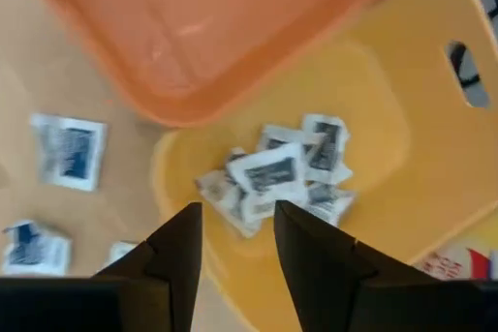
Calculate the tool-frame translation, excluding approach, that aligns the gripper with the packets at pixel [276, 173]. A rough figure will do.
The in-plane displacement from the gripper axis to the packets at pixel [276, 173] amounts to 4 cm right and 3 cm down.
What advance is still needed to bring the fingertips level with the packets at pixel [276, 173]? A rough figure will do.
Depth-wise, along the approach, the packets at pixel [276, 173] lie in front of the fingers by 10 cm.
